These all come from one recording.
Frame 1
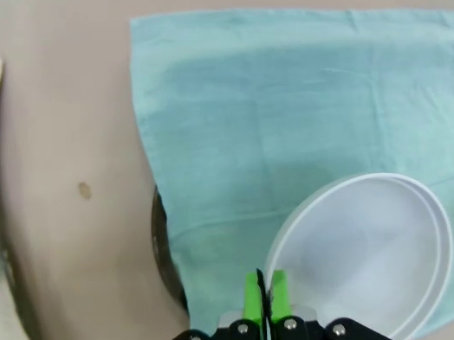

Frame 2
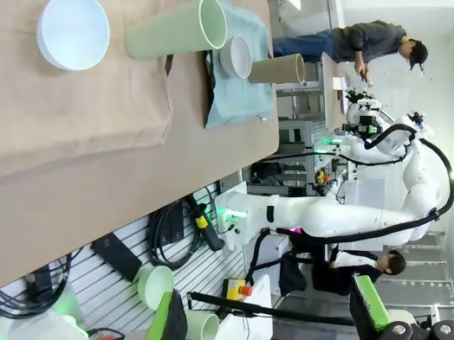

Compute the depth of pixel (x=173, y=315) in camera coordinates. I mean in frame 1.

25.9 cm.

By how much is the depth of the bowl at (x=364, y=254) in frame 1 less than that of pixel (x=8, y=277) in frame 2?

18.1 cm.

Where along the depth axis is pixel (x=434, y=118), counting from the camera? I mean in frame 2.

377.6 cm.

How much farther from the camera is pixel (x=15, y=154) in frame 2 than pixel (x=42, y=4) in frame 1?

13.5 cm.

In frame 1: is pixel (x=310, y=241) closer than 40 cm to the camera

Yes.

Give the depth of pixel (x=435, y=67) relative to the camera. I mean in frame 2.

357.3 cm.

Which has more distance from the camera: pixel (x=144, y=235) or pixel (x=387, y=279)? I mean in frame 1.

Pixel (x=144, y=235).

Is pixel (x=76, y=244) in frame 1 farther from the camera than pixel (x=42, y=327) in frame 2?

No.

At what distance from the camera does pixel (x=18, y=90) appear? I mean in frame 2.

34.5 cm.

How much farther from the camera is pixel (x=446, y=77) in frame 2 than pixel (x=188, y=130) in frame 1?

330.1 cm.

